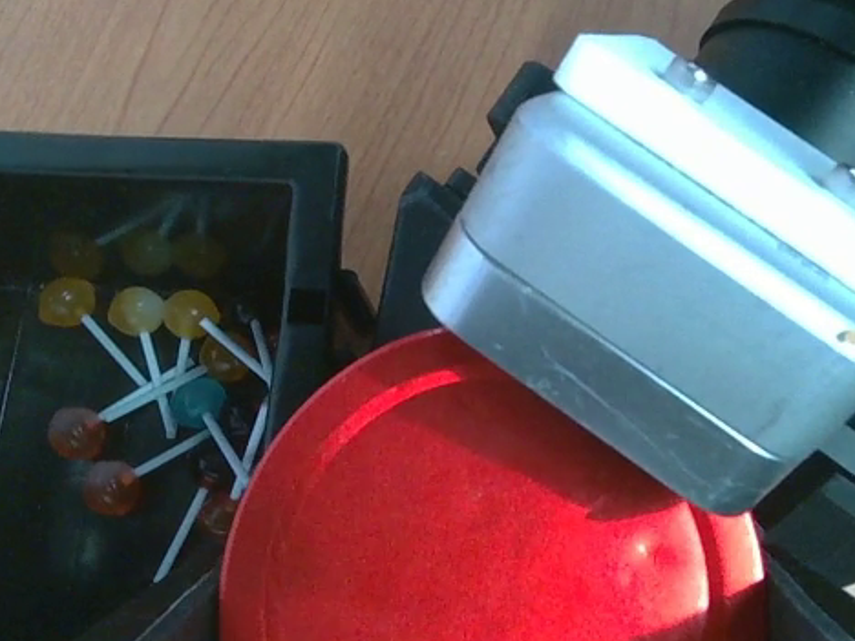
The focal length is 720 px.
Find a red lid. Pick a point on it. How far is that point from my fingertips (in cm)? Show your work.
Where the fingertips would meet: at (495, 589), depth: about 9.5 cm
Red lid: at (457, 585), depth: about 8.0 cm
Forward = object depth - fingertip depth = 8.0 - 9.5 = -1.5 cm
Right of the fingertips: about -0.4 cm
Down from the fingertips: about -0.6 cm
Straight-line distance = sqrt(forward^2 + right^2 + down^2) = sqrt((-1.5)^2 + (-0.4)^2 + (-0.6)^2) = 1.7 cm
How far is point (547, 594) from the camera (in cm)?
7.9
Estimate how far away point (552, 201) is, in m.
0.063
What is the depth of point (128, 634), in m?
0.067
